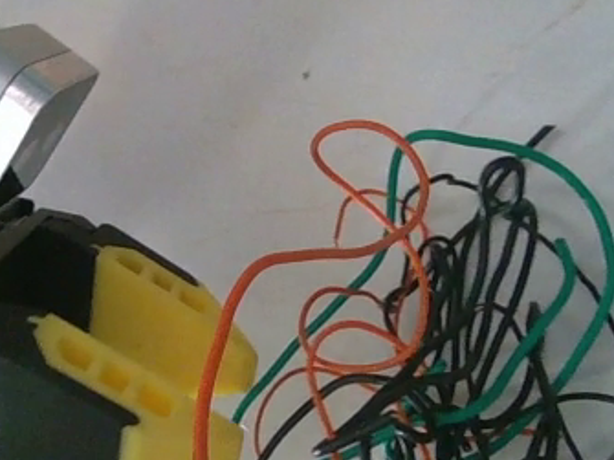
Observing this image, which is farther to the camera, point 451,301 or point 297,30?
point 297,30

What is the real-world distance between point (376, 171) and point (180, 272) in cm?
8.2

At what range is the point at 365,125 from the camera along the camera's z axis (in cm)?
27.6

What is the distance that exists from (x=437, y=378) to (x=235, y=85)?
16.4 centimetres

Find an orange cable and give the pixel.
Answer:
(204, 413)

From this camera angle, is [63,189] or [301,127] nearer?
[301,127]

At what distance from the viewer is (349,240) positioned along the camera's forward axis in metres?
0.274

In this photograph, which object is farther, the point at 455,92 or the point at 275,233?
the point at 275,233

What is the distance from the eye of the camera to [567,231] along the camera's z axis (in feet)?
0.750

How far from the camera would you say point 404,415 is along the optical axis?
22.6cm

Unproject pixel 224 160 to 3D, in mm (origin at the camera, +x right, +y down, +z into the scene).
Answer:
(-37, -31, 320)

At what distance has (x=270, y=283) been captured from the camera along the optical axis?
292 millimetres

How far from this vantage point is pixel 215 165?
0.324 meters

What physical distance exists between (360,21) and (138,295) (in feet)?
0.470

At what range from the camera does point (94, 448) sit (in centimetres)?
15.9

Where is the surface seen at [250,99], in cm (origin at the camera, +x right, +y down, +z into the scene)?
(-2.5, -5.7, 31.8)

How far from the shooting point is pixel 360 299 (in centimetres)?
26.6

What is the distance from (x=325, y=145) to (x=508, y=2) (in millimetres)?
81
